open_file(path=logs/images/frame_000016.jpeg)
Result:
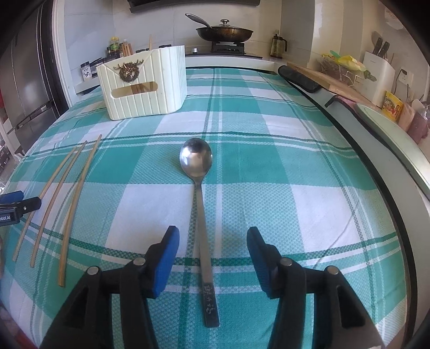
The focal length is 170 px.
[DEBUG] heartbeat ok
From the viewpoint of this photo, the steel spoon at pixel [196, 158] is 16.7 cm away.
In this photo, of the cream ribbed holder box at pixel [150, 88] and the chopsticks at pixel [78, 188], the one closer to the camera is the chopsticks.
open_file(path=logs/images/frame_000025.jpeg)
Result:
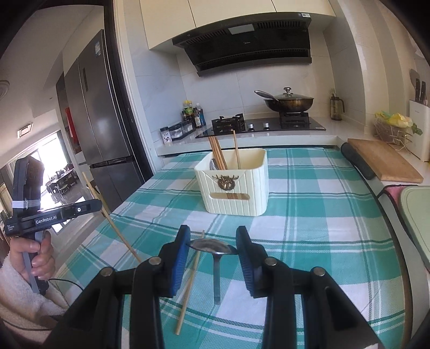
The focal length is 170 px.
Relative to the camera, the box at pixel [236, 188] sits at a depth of 35.4 cm.
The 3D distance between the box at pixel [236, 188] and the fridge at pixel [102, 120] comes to 116.4 cm.
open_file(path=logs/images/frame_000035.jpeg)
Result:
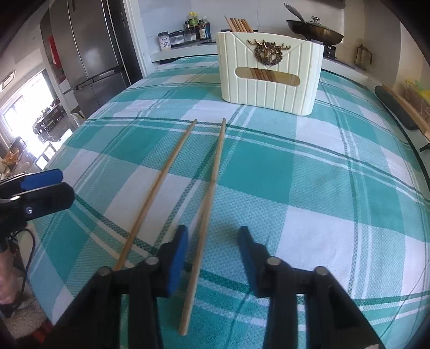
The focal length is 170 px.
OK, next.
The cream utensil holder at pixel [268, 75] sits 19.0 cm from the camera.
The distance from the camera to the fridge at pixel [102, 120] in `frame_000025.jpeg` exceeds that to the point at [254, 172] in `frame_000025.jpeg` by 63.8 cm.
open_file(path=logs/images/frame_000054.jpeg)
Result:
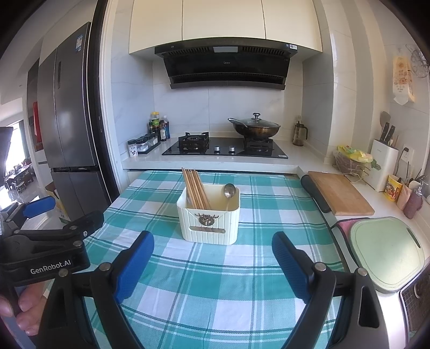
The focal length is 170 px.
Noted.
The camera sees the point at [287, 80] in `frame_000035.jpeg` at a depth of 18.3 cm.
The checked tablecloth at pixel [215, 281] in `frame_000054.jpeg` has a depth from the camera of 34.6 cm.
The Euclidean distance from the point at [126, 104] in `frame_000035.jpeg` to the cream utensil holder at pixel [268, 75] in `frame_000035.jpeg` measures 31.7 cm.
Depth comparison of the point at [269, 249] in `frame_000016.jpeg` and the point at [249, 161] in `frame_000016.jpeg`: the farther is the point at [249, 161] in `frame_000016.jpeg`.
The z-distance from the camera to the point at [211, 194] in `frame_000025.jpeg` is 39.3 cm.
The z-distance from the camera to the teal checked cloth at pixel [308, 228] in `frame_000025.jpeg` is 30.4 cm.
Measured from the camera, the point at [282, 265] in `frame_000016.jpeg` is 7.2 cm away.
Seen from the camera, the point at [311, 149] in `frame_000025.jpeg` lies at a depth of 62.4 cm.
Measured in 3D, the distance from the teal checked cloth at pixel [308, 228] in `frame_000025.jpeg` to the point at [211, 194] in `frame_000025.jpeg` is 24.0 cm.
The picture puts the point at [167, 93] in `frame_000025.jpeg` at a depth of 106.4 cm.
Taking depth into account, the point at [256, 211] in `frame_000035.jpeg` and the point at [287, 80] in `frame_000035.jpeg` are 19.1 cm apart.
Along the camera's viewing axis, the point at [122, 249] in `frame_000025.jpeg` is 36.5 cm out.
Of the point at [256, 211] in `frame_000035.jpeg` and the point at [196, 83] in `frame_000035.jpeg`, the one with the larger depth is the point at [196, 83] in `frame_000035.jpeg`.
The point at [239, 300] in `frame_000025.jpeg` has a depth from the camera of 21.5 cm.
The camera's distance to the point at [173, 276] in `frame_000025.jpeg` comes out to 6.5 cm.
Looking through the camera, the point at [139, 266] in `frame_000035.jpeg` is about 6.7 cm away.
